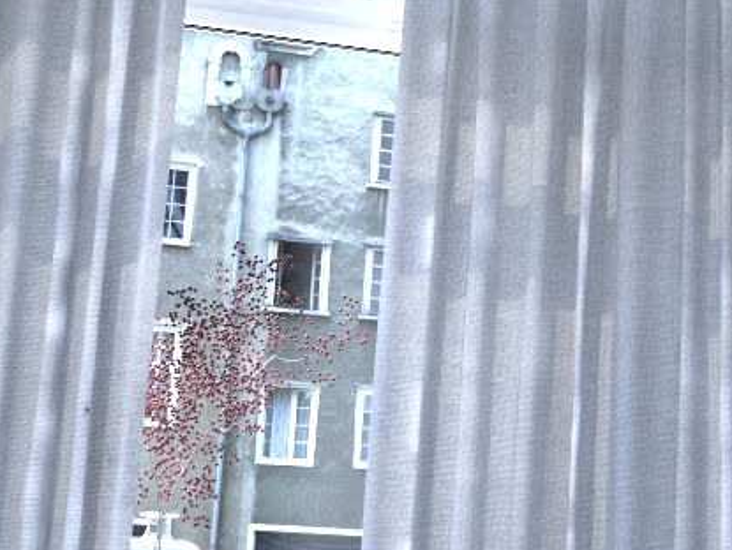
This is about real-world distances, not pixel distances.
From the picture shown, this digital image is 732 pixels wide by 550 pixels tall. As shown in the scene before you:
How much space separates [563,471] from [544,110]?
28.6 inches

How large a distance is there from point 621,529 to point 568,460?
7.6 inches

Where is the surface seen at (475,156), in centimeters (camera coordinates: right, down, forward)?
(22, -24, 311)

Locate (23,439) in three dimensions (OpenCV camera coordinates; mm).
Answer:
(-601, 289, 2824)

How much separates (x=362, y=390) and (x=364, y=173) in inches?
18.7

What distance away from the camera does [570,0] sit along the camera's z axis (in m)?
3.14

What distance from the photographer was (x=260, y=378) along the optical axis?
3.37 meters

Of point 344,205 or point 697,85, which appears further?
point 344,205

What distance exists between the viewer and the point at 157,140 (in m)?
2.97

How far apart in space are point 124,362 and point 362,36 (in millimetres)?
987

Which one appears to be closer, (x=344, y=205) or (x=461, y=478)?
(x=461, y=478)

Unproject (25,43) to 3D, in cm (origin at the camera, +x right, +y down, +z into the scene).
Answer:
(-63, -43, 293)

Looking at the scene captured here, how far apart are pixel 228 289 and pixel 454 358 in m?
0.59

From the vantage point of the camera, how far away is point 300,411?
11.1 feet

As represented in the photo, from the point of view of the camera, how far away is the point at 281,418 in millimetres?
3377

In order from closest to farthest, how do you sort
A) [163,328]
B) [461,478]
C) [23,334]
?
1. [23,334]
2. [461,478]
3. [163,328]

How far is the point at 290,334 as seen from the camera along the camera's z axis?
3394mm

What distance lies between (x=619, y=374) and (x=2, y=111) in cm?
130

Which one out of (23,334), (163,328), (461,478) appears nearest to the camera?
(23,334)

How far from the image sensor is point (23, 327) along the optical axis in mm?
2844

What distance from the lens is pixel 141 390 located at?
2944mm

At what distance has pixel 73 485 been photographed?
9.52ft

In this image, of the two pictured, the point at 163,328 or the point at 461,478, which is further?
the point at 163,328
